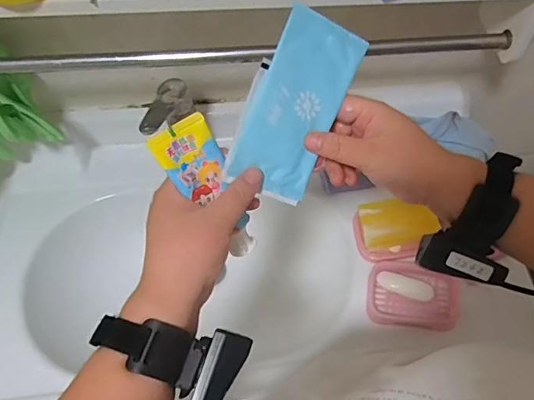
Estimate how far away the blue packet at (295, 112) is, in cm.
34.3
